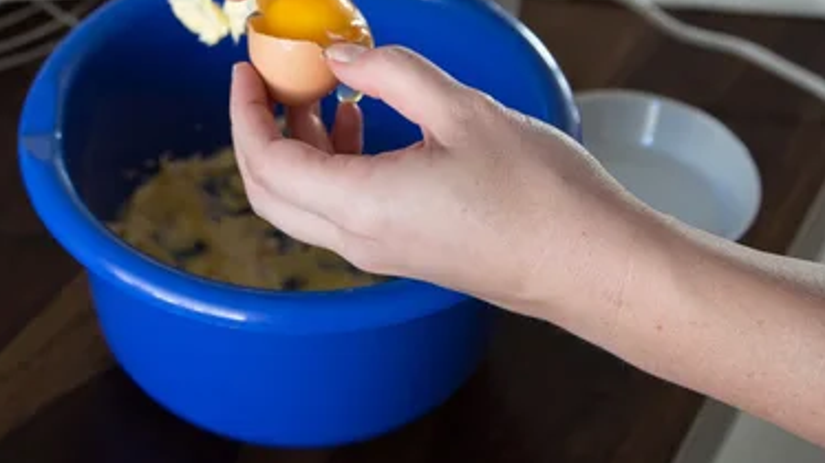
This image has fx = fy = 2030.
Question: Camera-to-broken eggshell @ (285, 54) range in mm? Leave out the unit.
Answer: 824

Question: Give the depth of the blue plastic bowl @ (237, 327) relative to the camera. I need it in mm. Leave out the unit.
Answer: 785

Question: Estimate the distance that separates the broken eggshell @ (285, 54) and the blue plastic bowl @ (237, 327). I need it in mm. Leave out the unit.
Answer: 115

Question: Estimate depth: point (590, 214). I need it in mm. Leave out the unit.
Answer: 725

